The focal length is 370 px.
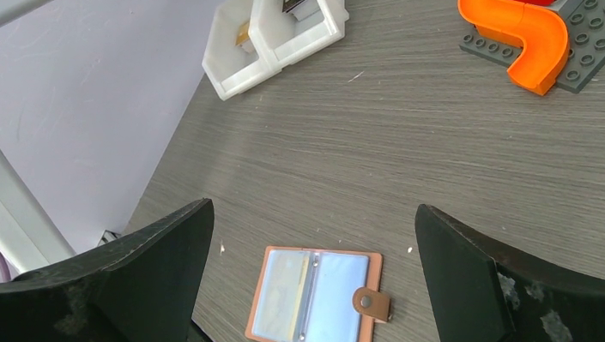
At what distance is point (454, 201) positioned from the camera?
0.326 m

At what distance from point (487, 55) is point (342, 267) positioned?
0.826 ft

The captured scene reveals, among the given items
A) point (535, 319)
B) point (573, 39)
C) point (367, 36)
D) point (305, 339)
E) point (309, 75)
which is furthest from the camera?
point (309, 75)

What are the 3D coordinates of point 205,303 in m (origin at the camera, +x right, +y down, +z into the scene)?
(-0.127, 0.174, 0.493)

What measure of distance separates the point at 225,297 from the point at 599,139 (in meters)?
0.423

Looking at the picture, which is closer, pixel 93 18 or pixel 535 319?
pixel 535 319

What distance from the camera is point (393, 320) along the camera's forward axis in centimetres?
32.0

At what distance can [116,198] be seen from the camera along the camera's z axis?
787 mm

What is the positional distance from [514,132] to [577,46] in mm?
85

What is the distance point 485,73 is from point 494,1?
69 mm

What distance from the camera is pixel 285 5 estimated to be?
594 millimetres

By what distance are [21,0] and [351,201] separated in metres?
0.412

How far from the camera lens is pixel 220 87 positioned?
612 mm

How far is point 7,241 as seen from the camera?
16.12 inches

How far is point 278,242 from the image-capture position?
449mm

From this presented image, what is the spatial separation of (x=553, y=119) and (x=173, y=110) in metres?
0.726

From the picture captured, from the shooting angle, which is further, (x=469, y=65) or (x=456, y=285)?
(x=469, y=65)

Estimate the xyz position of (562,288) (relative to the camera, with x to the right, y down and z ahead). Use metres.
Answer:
(0.046, 0.021, 0.063)

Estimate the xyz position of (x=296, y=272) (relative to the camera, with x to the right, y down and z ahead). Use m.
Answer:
(-0.006, 0.109, 0.402)

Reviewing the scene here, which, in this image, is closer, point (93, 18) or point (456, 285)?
point (456, 285)

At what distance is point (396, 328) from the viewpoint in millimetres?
315

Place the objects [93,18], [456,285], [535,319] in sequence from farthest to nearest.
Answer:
[93,18]
[456,285]
[535,319]

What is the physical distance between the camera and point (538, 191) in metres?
0.283
